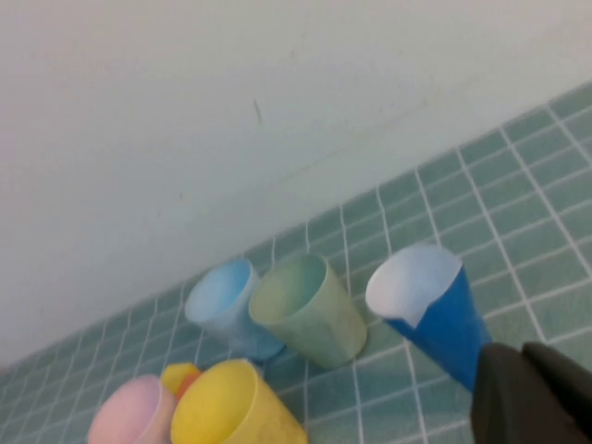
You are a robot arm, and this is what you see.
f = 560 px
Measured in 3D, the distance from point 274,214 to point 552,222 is 32.6 centimeters.
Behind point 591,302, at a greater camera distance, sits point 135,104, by 20.5 centimeters.
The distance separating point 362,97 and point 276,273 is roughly 22.4 centimeters.
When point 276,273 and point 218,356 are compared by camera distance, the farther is point 218,356.
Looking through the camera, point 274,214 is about 69.3 centimeters away.
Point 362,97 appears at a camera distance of 59.9 centimeters.
